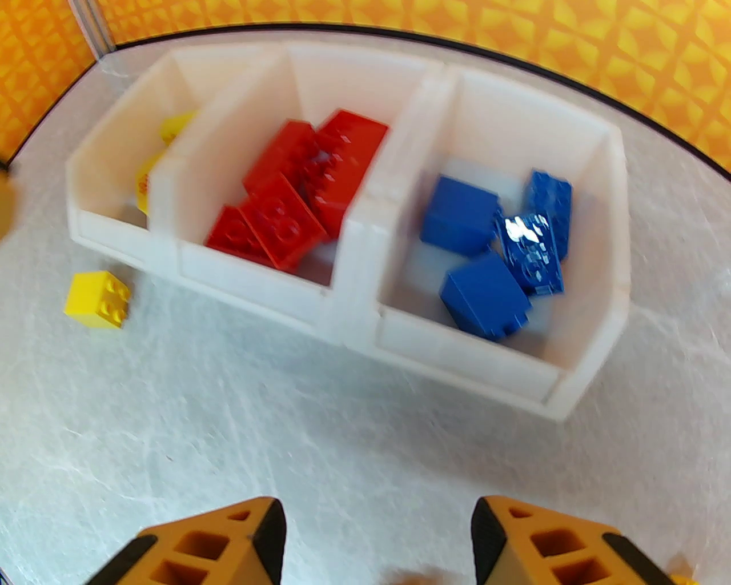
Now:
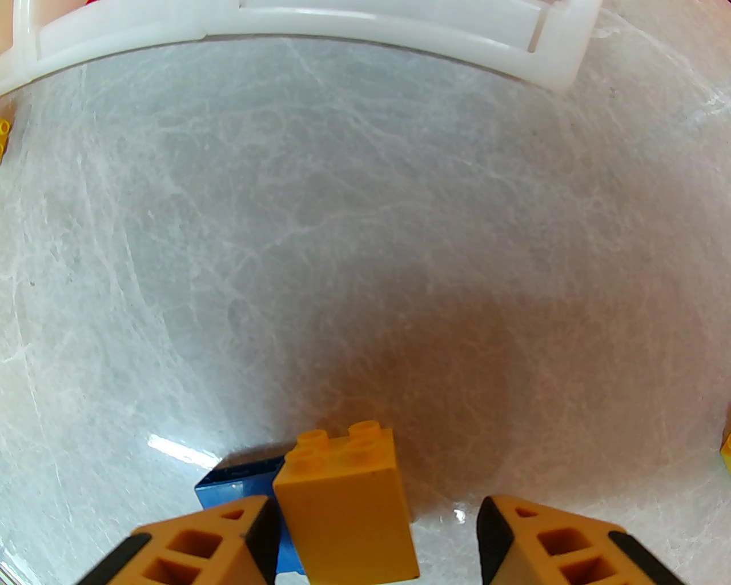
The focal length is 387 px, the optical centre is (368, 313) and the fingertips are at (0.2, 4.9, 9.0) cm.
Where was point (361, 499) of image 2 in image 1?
out of view
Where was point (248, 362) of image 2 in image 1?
[350, 554]
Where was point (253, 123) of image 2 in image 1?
[367, 412]
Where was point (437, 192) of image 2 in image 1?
[473, 474]
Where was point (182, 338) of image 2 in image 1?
[308, 533]
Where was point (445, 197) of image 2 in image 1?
[477, 478]
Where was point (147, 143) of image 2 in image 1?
[286, 399]
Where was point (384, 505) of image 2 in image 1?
out of view
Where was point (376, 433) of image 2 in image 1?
out of view
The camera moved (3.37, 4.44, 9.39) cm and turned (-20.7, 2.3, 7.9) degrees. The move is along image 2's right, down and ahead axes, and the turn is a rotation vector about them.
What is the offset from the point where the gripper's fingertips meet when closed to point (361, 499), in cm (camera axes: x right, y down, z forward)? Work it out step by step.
In image 1: out of view, so can't triangulate
Depth by eye ≈ 8.4 cm
Right of the camera ≈ -0.2 cm
Down from the camera ≈ 4.4 cm
From the fingertips = (right, down, depth) - fingertips = (-0.2, 4.4, 8.4) - (0.2, 4.9, 9.0) = (-0.4, -0.5, -0.6) cm
Is that point where the fingertips would close? yes
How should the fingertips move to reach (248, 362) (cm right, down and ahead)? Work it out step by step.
In image 1: (350, 554)
Lens distortion: small
Corrected for the turn = (350, 554) rotated by (20.7, -2.3, -7.9) degrees = (358, 391)
Disparity in x = 358 - 248 = 110 px
Pixels from centre = 358 - 368 = -10 px
Depth = (focal length × move right - pixels from centre × move ahead) / disparity = (387 × 3.37 - (-10) × 9.39) / 110 = (1304.19 - (-93.9)) / 110 = 1398.09 / 110 = 12.7 cm
Right of the camera ≈ -4.1 cm
Down from the camera ≈ 1.7 cm
From the fingertips = (right, down, depth) - fingertips = (-4.1, 1.7, 12.7) - (0.2, 4.9, 9.0) = (-4.3, -3.2, 3.7) cm
Is that point where the fingertips would close? no
